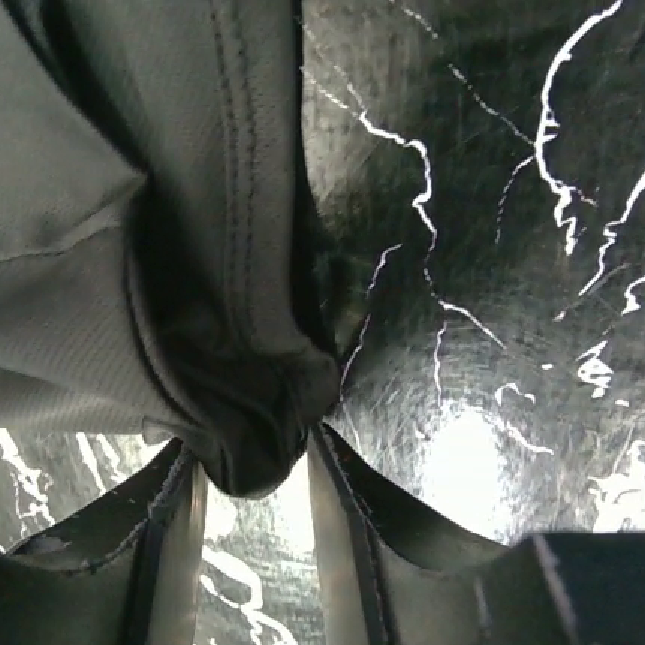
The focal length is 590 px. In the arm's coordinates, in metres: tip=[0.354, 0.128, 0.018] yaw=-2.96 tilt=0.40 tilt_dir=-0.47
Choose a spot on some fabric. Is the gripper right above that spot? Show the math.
Fabric: at (42, 195)
Going straight down, the gripper lands at: (256, 435)
Offset right in the picture ≈ -0.050 m
Offset up in the picture ≈ 0.057 m
Picture right, in the arm's axes = (cos(yaw), sin(yaw)) = (cos(-2.96), sin(-2.96)) = (-0.984, -0.181)
Picture up, in the arm's axes = (-sin(yaw), cos(yaw)) = (0.181, -0.984)
Move = offset right * picture right + offset up * picture up = -0.050 * (-0.984, -0.181) + 0.057 * (0.181, -0.984) = (0.060, -0.047) m
Target = tip + move = (0.354, 0.128) + (0.060, -0.047) = (0.414, 0.081) m
Length of the move = sqrt(0.060^2 + (-0.047)^2) = 0.076 m
Lined up (within 0.02 m)? 0.076 >= 0.02, so no
